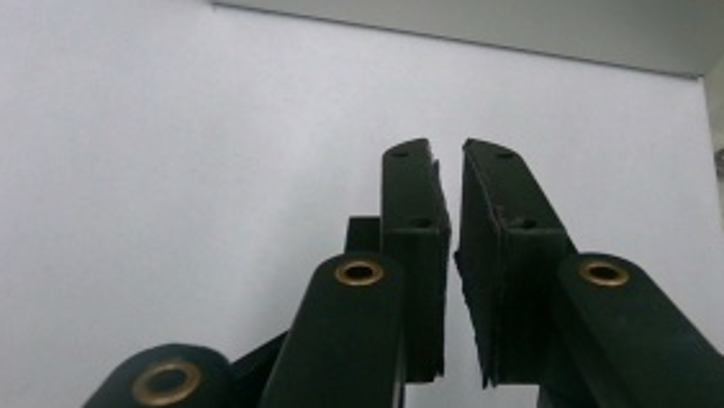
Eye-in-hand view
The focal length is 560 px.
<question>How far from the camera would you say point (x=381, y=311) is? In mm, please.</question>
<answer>63 mm</answer>
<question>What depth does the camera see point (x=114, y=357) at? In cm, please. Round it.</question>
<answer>12 cm</answer>
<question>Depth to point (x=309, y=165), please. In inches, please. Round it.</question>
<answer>6 in</answer>
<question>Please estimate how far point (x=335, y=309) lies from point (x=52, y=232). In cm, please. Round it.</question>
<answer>9 cm</answer>
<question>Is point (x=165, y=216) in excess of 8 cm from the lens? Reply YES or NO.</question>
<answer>YES</answer>
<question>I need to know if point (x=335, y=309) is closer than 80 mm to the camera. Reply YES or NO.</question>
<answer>YES</answer>
